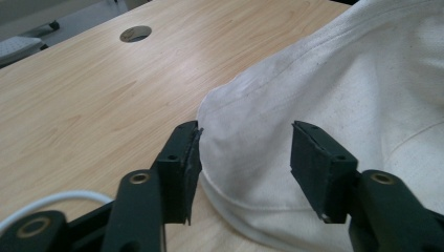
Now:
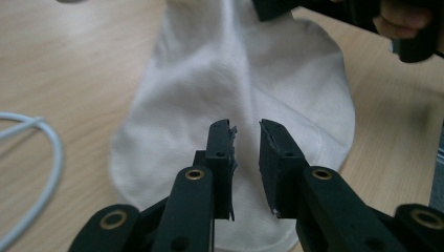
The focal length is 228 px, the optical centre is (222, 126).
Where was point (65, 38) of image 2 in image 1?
[133, 85]
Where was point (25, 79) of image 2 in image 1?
[99, 141]
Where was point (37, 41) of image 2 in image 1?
[107, 91]
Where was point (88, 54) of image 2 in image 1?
[158, 104]
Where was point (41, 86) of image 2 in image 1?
[115, 150]
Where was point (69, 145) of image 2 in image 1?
hidden
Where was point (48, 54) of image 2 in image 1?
[118, 106]
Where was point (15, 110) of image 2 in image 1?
[93, 185]
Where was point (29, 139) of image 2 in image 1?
hidden
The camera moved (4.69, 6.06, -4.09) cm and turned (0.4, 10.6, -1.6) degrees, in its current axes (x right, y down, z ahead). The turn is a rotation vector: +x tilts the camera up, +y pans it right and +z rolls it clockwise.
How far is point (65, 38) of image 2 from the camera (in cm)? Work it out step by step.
Match in image 1: (133, 85)
Lens distortion: small
Without the rotation = (133, 85) rotated by (-0.4, -10.6, 1.6) degrees = (81, 79)
Disparity in y = 79 - 38 = 41 px
Pixels from centre = 79 - 126 = -47 px
Depth = (focal length * move down - pixels from centre * move ahead) / disparity = (228 * 6.06 - (-47) * (-4.09)) / 41 = (1381.68 - 192.23) / 41 = 1189.45 / 41 = 29.0 cm
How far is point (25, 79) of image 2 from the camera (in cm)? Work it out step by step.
Match in image 1: (99, 141)
Lens distortion: small
Without the rotation = (99, 141) rotated by (-0.4, -10.6, 1.6) degrees = (37, 140)
Disparity in y = 140 - 79 = 61 px
Pixels from centre = 140 - 126 = 14 px
Depth = (focal length * move down - pixels from centre * move ahead) / disparity = (228 * 6.06 - 14 * (-4.09)) / 61 = (1381.68 - (-57.26)) / 61 = 1438.94 / 61 = 23.6 cm
